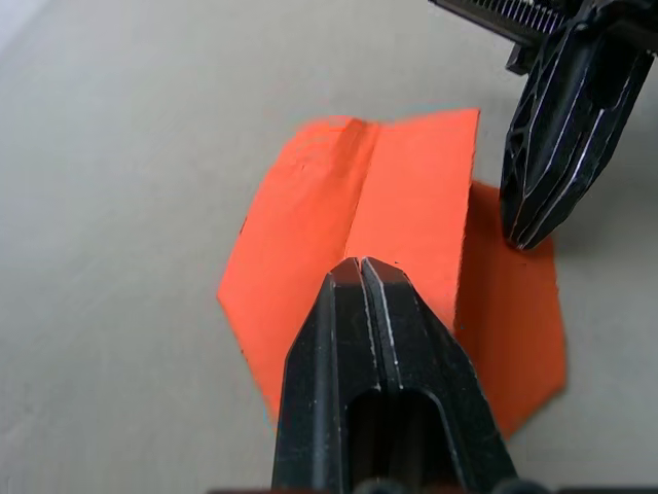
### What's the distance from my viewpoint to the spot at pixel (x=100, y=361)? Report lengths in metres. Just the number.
0.104

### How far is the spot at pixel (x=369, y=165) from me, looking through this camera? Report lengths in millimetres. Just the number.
137

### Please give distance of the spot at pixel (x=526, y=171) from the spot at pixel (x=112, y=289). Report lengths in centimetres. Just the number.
13.5

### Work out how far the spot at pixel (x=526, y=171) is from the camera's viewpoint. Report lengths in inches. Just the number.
5.3

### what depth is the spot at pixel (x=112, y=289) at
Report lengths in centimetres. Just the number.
11.4

